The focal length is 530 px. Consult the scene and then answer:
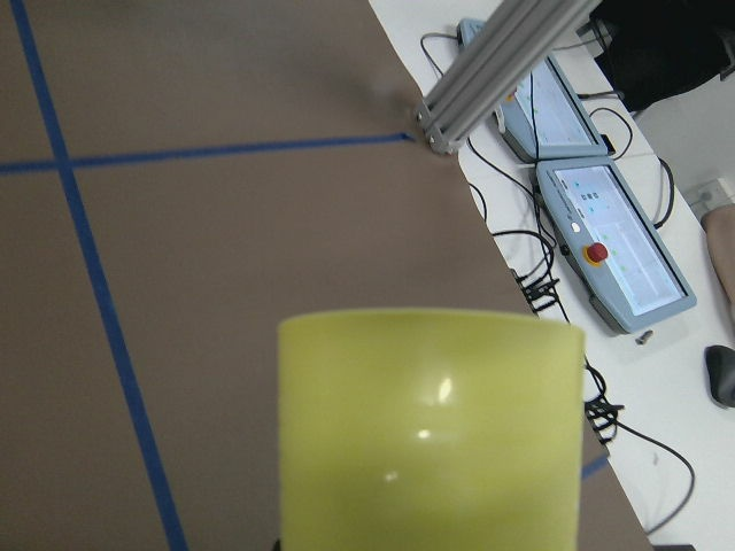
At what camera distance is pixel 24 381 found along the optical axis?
1.095ft

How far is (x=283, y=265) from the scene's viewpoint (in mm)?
457

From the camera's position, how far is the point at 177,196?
0.440 m

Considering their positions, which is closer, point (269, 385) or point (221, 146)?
point (269, 385)

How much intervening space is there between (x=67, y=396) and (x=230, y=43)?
14.85 inches

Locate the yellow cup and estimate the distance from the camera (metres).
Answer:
(430, 436), 0.111 metres

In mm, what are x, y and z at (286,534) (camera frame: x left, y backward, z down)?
(21, -132, 65)

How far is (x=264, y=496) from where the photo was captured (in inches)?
14.60

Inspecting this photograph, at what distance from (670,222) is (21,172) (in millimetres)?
1036

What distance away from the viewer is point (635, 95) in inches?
49.91

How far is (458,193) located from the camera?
0.602 m

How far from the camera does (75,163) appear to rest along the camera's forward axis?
41.1cm

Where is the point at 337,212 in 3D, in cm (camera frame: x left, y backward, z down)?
(3.1, -50.9, -5.8)

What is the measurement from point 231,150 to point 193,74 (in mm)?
89

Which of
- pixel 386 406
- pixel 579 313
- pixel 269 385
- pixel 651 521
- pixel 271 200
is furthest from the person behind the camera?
pixel 579 313

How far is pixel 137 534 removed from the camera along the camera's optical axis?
1.072 feet

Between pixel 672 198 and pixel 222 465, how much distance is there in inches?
39.86

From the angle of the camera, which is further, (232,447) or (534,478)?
(232,447)
